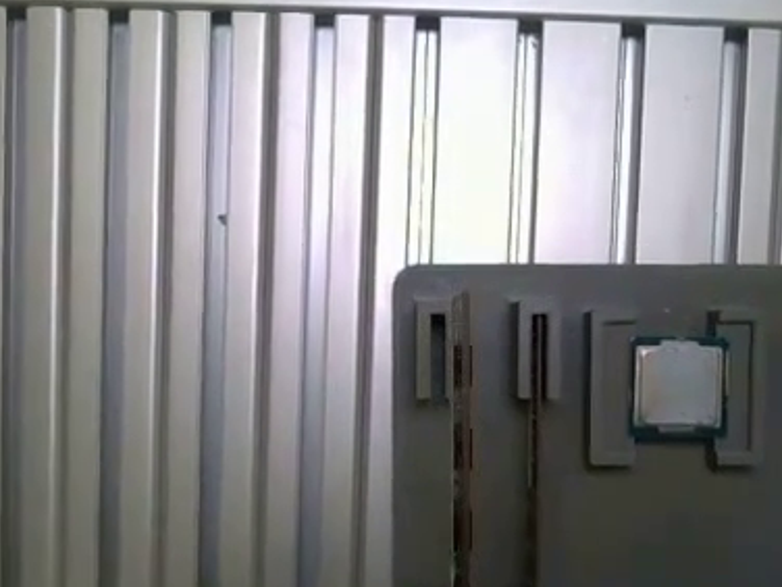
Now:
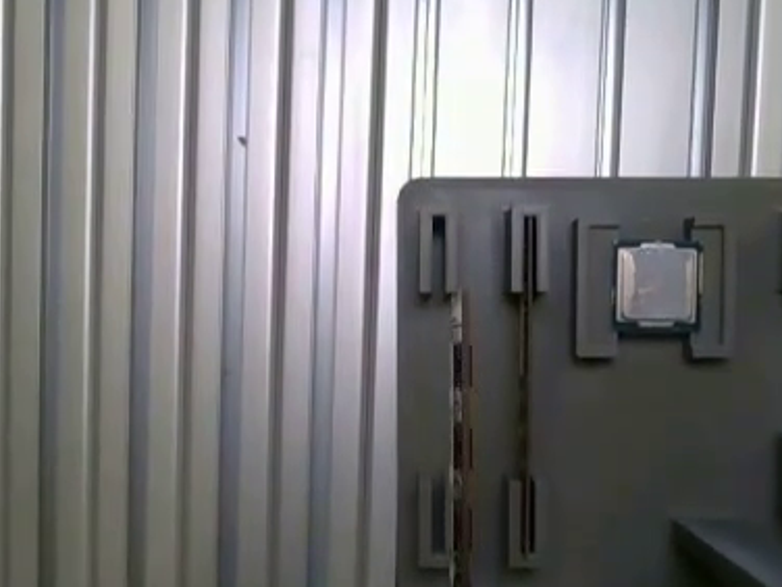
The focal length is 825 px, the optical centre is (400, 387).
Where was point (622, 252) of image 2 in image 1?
[641, 351]
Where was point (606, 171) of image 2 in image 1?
[622, 257]
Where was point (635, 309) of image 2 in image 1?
[654, 412]
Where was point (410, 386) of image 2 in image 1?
[407, 492]
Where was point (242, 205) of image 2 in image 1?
[222, 292]
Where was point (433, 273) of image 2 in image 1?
[432, 376]
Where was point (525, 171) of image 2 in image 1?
[532, 253]
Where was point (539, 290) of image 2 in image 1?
[549, 396]
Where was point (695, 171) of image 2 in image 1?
[720, 257]
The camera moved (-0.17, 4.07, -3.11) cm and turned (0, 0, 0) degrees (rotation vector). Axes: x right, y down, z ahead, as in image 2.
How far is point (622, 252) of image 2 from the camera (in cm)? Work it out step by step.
Same point in image 1: (641, 351)
Lens distortion: small
With the camera's turn undone = (641, 351) rotated by (0, 0, 0) degrees = (641, 351)
Disparity in y = 351 − 252 = 99 px
Pixels from centre = 351 − 387 = -36 px
Depth = (focal length × move down − pixels from centre × move ahead) ÷ disparity = (825 × 4.07 − (-36) × (-3.11)) ÷ 99 = (3357.75 − 111.96) ÷ 99 = 3245.79 ÷ 99 = 32.8 cm
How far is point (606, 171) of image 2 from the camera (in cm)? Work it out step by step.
Same point in image 1: (622, 257)
Lens distortion: small
With the camera's turn undone = (622, 257) rotated by (0, 0, 0) degrees = (622, 257)
Disparity in y = 257 − 171 = 86 px
Pixels from centre = 257 − 387 = -130 px
Depth = (focal length × move down − pixels from centre × move ahead) ÷ disparity = (825 × 4.07 − (-130) × (-3.11)) ÷ 86 = (3357.75 − 404.3) ÷ 86 = 2953.45 ÷ 86 = 34.3 cm
